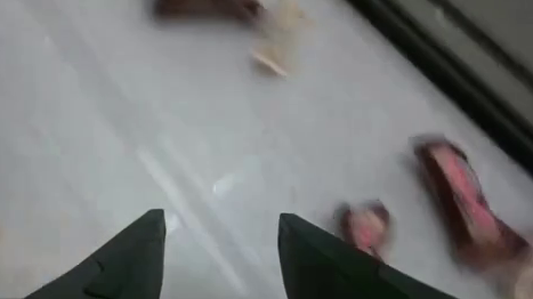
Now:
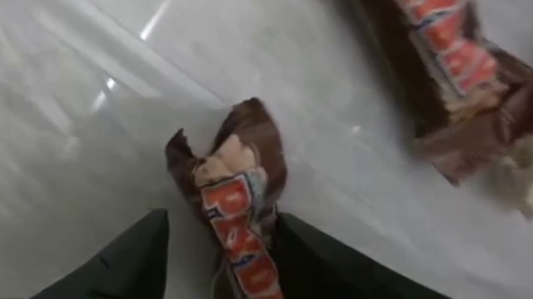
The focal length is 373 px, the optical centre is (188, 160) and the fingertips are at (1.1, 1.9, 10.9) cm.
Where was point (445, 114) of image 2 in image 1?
[469, 238]
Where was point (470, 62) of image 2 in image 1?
[481, 216]
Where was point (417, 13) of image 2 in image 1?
[456, 187]
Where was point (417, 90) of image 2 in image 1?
[455, 221]
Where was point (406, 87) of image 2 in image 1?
[450, 220]
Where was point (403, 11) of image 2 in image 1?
[451, 186]
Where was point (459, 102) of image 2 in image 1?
[476, 233]
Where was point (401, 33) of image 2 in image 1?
[450, 195]
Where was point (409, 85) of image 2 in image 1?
[451, 219]
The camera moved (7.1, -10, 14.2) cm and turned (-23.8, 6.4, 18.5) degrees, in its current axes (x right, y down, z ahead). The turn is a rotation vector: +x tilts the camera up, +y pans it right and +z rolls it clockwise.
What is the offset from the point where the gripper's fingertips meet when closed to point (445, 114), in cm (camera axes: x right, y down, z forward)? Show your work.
Same point in image 1: (469, 238)
Lens distortion: small
With the camera's turn undone = (469, 238) rotated by (23.8, -6.4, -18.5) degrees = (405, -2)
Disparity in y = -2 - 114 = -116 px
Pixels from centre = -2 - 160 = -162 px
Depth = (focal length * move down - pixels from centre * move ahead) / disparity = (373 * (-10) - (-162) * 14.2) / (-116) = (-3730 - (-2300.4)) / (-116) = -1429.6 / (-116) = 12.3 cm
Right of the camera = (x - centre x) * depth / focal length = (445 - 188) * 12.3 / 373 = 8.5 cm
Down from the camera = (y - centre y) * depth / focal length = (114 - 160) * 12.3 / 373 = -1.5 cm
Offset = (right, down, depth) - fingertips = (8.5, -1.5, 12.3) - (1.1, 1.9, 10.9) = (7.4, -3.4, 1.4) cm
Between the fingers? no
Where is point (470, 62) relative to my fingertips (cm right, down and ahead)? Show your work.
Same point in image 1: (481, 216)
Lens distortion: small
With the camera's turn undone = (481, 216) rotated by (23.8, -6.4, -18.5) degrees = (415, -29)
Disparity in y = -29 - 62 = -91 px
Pixels from centre = -29 - 160 = -189 px
Depth = (focal length * move down - pixels from centre * move ahead) / disparity = (373 * (-10) - (-189) * 14.2) / (-91) = (-3730 - (-2683.8)) / (-91) = -1046.2 / (-91) = 11.5 cm
Right of the camera = (x - centre x) * depth / focal length = (470 - 188) * 11.5 / 373 = 8.7 cm
Down from the camera = (y - centre y) * depth / focal length = (62 - 160) * 11.5 / 373 = -3.0 cm
Offset = (right, down, depth) - fingertips = (8.7, -3.0, 11.5) - (1.1, 1.9, 10.9) = (7.6, -4.9, 0.6) cm
Between the fingers? no
